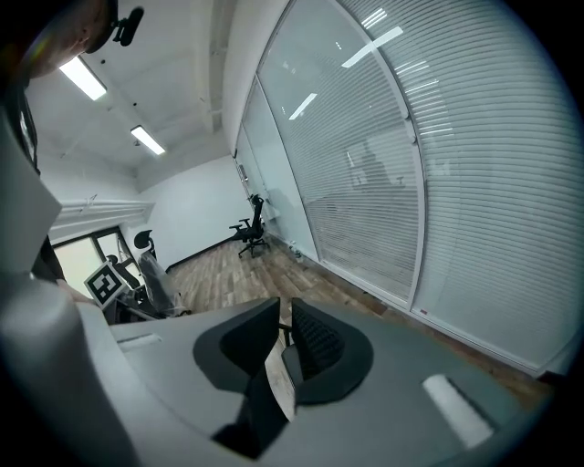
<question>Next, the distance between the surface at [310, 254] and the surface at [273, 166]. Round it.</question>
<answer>Roughly 129 centimetres.</answer>
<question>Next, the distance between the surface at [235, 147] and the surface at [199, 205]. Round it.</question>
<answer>Roughly 202 centimetres.</answer>
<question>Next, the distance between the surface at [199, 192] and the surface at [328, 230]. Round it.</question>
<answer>Roughly 405 centimetres.</answer>
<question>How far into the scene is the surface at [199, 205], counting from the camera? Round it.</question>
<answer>Roughly 374 centimetres.</answer>
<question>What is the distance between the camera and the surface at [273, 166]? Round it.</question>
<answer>Roughly 176 centimetres.</answer>
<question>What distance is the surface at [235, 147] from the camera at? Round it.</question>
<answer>Roughly 311 centimetres.</answer>
